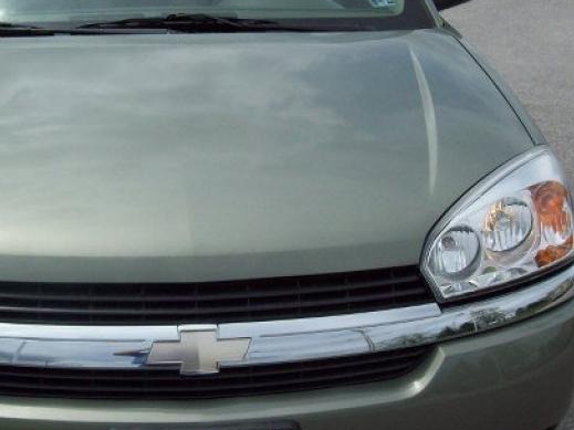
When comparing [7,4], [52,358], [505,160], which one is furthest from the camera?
[7,4]

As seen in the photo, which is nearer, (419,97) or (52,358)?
(52,358)

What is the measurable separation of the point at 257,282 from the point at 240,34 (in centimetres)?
118

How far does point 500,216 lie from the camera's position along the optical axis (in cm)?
259

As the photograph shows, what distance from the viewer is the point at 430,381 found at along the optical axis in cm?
237

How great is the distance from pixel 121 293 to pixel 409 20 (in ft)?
5.20

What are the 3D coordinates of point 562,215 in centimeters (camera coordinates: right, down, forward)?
(59, 0, 271)

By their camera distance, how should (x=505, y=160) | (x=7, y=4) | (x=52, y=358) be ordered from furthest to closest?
(x=7, y=4) > (x=505, y=160) > (x=52, y=358)

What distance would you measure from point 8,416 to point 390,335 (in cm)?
74

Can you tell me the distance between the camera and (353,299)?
2.38 meters

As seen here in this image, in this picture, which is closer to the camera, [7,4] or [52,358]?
[52,358]

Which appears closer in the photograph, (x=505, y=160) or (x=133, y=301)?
(x=133, y=301)

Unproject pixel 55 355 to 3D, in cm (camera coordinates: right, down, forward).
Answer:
(-43, 26, 223)

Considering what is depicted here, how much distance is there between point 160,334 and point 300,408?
0.29m

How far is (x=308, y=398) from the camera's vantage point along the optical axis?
7.60 feet

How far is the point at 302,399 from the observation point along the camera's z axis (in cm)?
231

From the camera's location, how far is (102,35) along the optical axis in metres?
3.29

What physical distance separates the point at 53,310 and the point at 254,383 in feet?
1.32

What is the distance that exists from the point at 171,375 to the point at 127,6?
4.96 feet

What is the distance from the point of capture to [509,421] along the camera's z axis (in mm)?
2482

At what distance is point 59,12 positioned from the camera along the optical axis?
3.40 m

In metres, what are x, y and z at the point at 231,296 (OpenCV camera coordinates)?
(-0.11, 0.16, 2.32)

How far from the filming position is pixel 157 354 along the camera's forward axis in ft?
7.39
